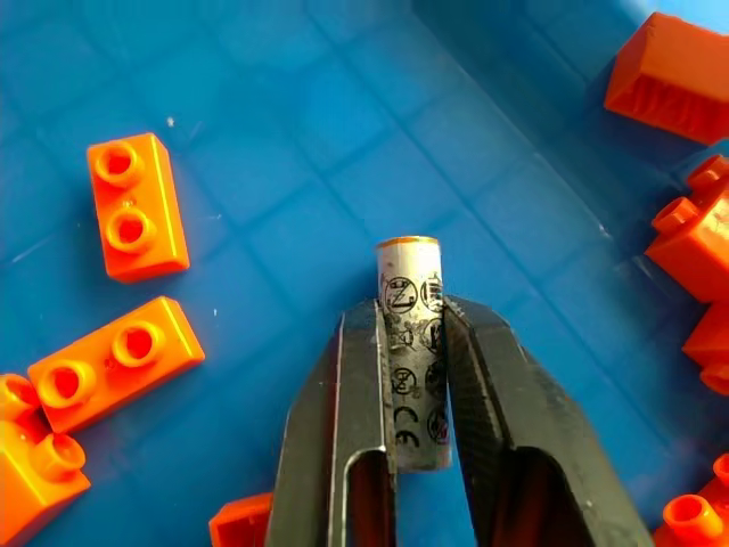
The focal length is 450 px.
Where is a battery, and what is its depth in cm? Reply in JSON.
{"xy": [408, 268], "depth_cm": 9.1}
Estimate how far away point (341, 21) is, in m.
0.122
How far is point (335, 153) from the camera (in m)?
0.114
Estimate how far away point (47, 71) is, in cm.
11.6
